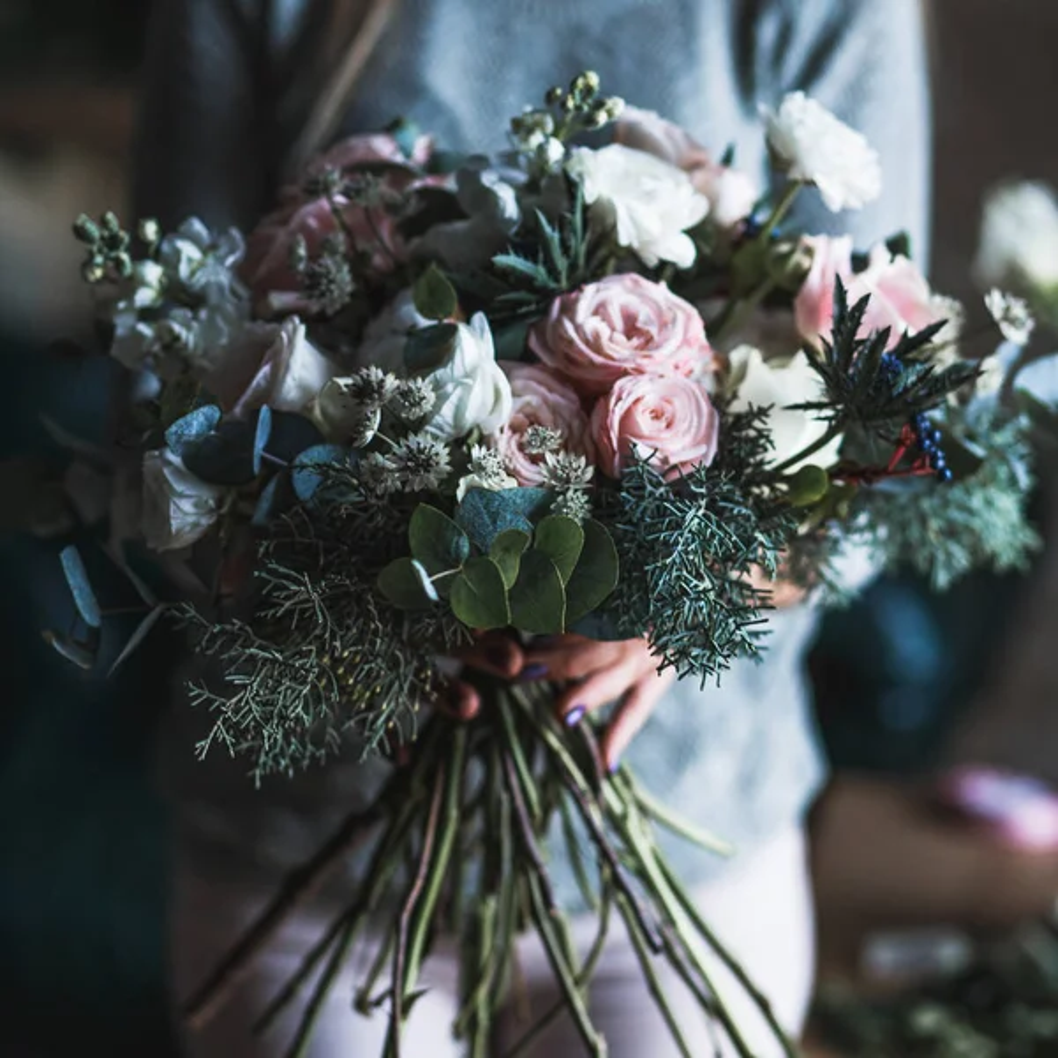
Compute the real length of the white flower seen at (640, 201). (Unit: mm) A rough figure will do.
58
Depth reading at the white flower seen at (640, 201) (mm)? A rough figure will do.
747
